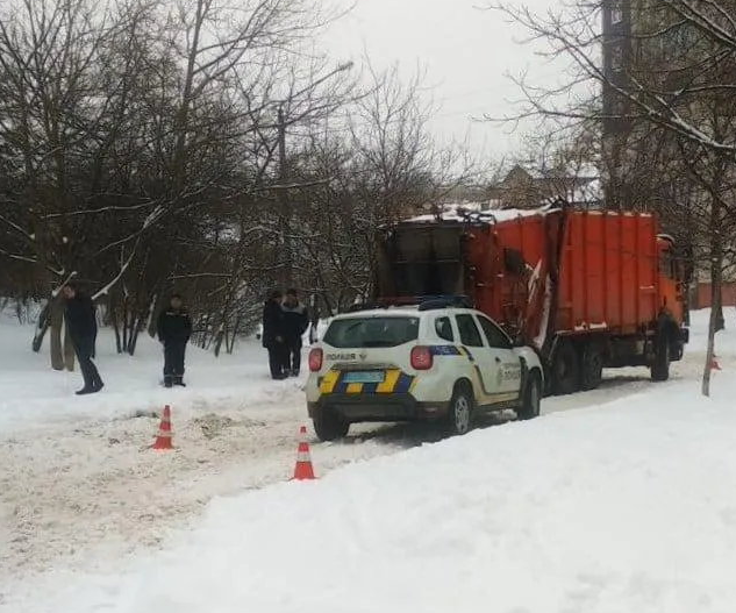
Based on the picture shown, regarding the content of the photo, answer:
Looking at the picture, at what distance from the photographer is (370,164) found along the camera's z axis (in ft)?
90.9

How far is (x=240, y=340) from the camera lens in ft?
93.4

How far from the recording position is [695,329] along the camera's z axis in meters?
37.0

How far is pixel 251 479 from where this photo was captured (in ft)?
33.8

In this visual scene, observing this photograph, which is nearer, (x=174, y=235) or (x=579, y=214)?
(x=579, y=214)

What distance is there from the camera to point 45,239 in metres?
19.6

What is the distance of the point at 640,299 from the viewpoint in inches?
854

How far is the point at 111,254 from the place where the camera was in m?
22.7

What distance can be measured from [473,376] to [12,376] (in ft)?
31.0

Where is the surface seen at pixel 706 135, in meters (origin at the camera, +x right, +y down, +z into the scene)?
(5.10, -2.58, 15.96)

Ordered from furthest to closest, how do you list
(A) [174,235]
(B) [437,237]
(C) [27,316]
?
(C) [27,316] > (A) [174,235] > (B) [437,237]

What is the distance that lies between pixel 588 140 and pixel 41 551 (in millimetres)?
14068

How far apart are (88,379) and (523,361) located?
23.3ft

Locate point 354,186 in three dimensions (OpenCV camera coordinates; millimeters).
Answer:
(-367, -3132, 27352)

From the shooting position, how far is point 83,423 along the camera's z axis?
1459 centimetres

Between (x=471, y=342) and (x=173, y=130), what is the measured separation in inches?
382

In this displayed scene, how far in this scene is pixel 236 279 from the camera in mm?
24924

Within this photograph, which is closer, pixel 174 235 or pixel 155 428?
pixel 155 428

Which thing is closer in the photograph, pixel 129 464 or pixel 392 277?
pixel 129 464

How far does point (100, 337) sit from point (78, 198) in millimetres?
4968

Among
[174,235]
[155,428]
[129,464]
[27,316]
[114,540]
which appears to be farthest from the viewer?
[27,316]

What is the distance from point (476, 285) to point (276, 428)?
429 cm

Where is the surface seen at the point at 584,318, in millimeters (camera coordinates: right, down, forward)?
(4008, 216, 19549)
